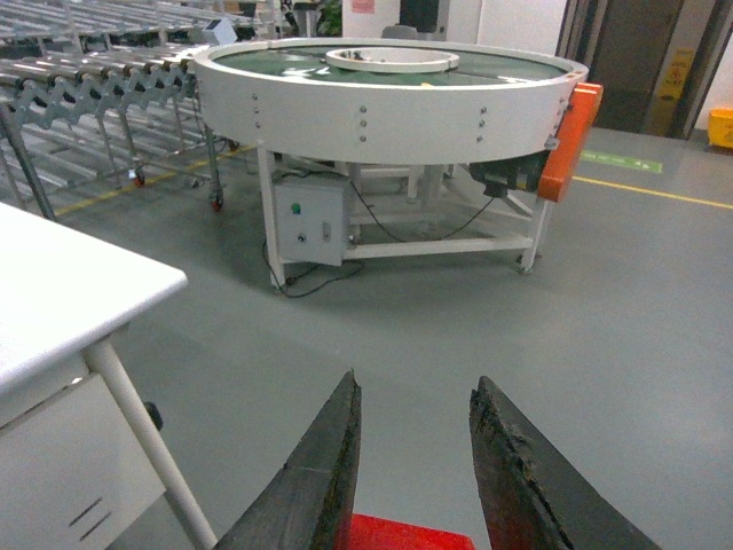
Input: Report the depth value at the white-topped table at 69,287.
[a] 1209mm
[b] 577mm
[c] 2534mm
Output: b
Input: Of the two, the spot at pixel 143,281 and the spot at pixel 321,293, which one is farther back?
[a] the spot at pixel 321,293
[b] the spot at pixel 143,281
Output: a
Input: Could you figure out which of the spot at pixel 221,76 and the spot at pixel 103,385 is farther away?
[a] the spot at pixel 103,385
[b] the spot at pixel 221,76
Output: b
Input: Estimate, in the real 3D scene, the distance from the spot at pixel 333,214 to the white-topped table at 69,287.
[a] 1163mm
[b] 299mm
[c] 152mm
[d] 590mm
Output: a
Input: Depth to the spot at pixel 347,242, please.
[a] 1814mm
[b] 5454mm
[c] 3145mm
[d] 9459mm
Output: a
